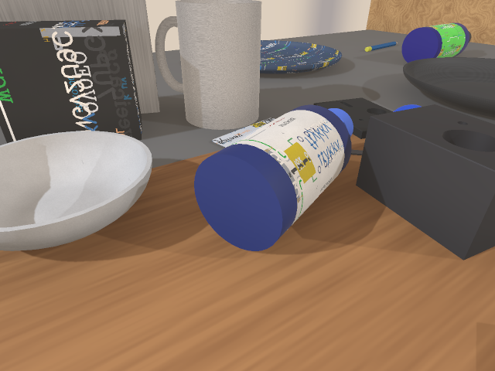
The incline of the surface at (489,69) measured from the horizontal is 33°.
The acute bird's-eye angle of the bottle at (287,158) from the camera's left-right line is 55°.
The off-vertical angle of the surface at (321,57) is 75°.
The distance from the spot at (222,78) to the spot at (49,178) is 6.6 inches.
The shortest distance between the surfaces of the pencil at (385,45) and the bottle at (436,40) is 4.0 inches.
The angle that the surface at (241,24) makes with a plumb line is 0°.
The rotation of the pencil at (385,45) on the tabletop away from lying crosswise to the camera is 43°.
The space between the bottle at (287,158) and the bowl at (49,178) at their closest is 1.1 inches.
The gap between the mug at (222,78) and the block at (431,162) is 5.6 inches.
